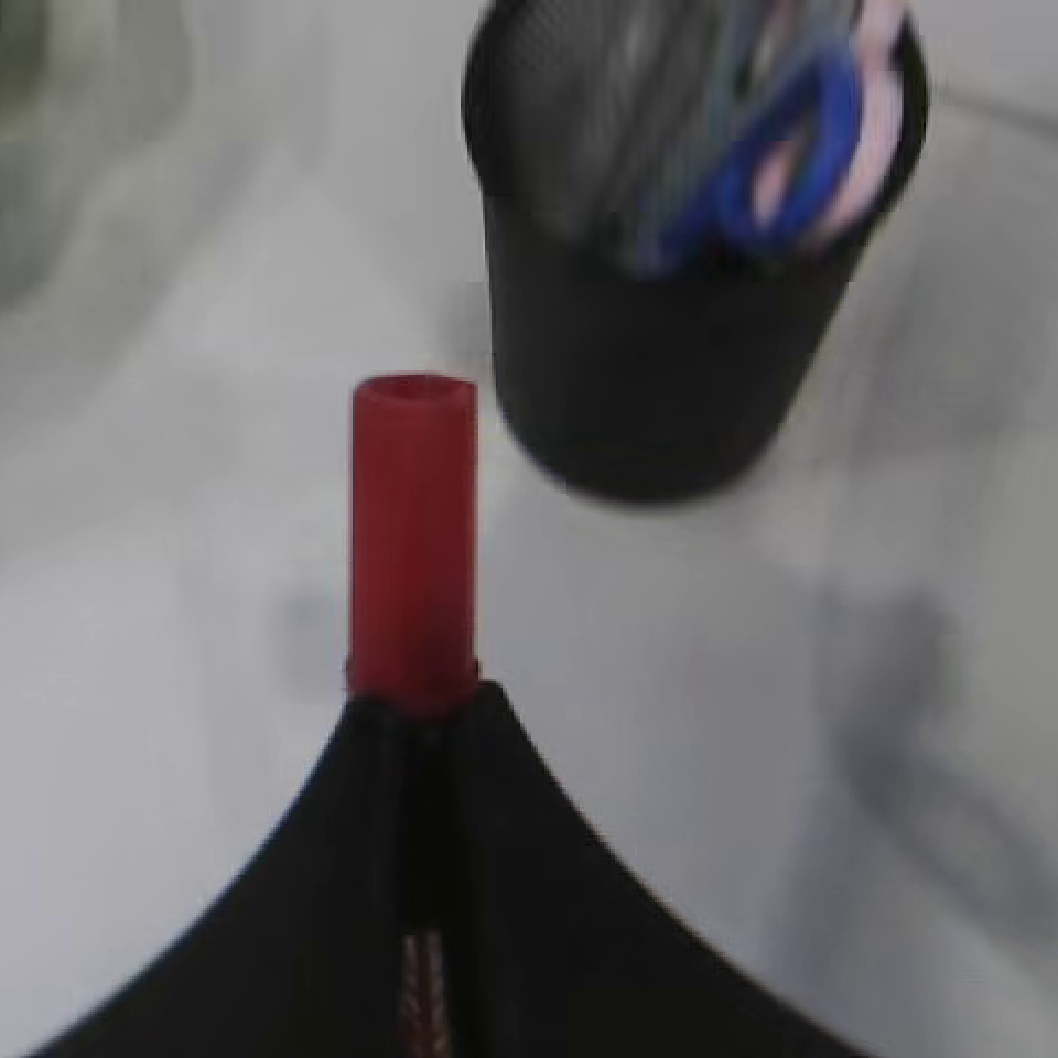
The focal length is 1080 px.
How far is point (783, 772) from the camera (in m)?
0.255
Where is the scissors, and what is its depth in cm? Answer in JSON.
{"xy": [779, 155], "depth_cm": 19.8}
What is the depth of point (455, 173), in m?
0.319
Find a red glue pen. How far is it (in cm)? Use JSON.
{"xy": [417, 532], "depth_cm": 9.8}
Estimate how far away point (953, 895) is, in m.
0.242
